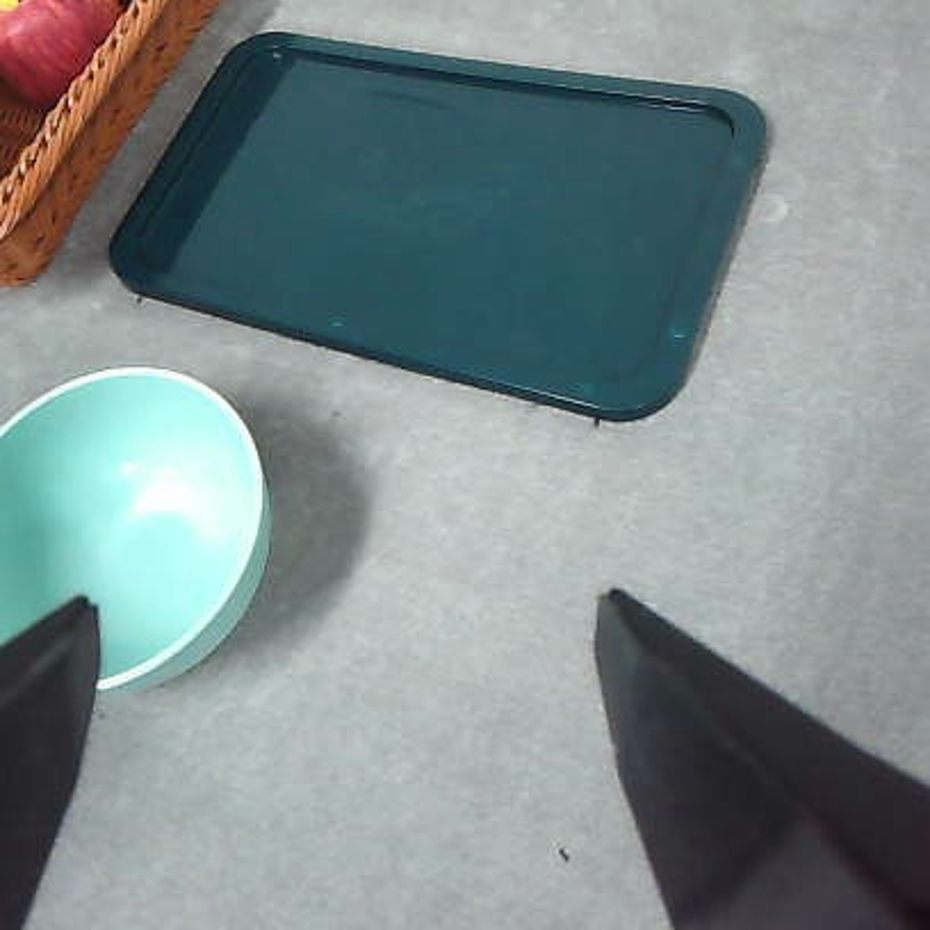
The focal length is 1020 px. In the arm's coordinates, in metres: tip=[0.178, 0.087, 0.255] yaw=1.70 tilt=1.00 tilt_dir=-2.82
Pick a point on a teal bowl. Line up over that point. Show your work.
Teal bowl: pixel (117, 495)
Going straight down, the gripper lands at: (570, 904)
Error right in the image ~ -0.159 m
Error up in the image ~ 0.149 m
Image right, in the arm's axes = (cos(yaw), sin(yaw)) = (cos(1.70), sin(1.70)) = (-0.129, 0.992)
Image up, in the arm's axes = (-sin(yaw), cos(yaw)) = (-0.992, -0.129)
Move = error right * image right + error up * image up = -0.159 * (-0.129, 0.992) + 0.149 * (-0.992, -0.129) = (-0.127, -0.177) m
New position = tip + move = (0.178, 0.087) + (-0.127, -0.177) = (0.051, -0.090) m
Distance to move = sqrt((-0.127)**2 + (-0.177)**2) = 0.218 m
Lined up before moving (within 0.02 m)? 0.218 >= 0.02, so no
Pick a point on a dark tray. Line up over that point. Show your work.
Dark tray: pixel (488, 224)
Going straight down, the gripper lands at: (570, 904)
Error right in the image ~ -0.002 m
Error up in the image ~ 0.259 m
Image right, in the arm's axes = (cos(yaw), sin(yaw)) = (cos(1.70), sin(1.70)) = (-0.129, 0.992)
Image up, in the arm's axes = (-sin(yaw), cos(yaw)) = (-0.992, -0.129)
Move = error right * image right + error up * image up = -0.002 * (-0.129, 0.992) + 0.259 * (-0.992, -0.129) = (-0.257, -0.035) m
New position = tip + move = (0.178, 0.087) + (-0.257, -0.035) = (-0.079, 0.052) m
Distance to move = sqrt((-0.257)**2 + (-0.035)**2) = 0.259 m
Lined up before moving (within 0.02 m)? 0.259 >= 0.02, so no
